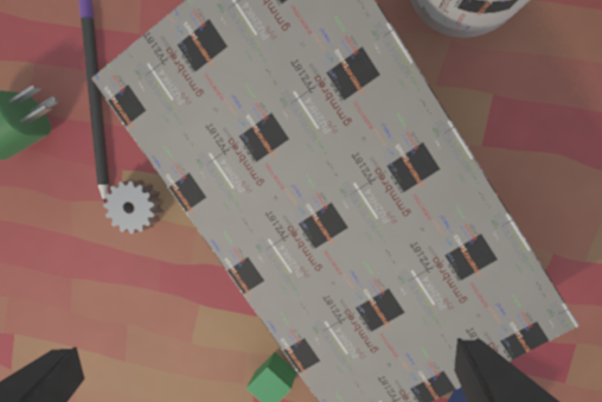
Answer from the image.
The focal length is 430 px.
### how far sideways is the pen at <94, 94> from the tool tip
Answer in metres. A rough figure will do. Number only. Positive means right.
-0.13

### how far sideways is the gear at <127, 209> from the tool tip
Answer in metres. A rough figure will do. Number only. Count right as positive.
-0.11

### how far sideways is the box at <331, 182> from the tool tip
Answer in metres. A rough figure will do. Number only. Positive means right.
+0.02

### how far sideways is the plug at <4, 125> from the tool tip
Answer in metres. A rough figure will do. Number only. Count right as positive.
-0.17

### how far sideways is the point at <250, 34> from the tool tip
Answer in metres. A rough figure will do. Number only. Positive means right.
-0.02

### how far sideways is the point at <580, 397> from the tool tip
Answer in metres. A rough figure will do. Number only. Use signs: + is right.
+0.18

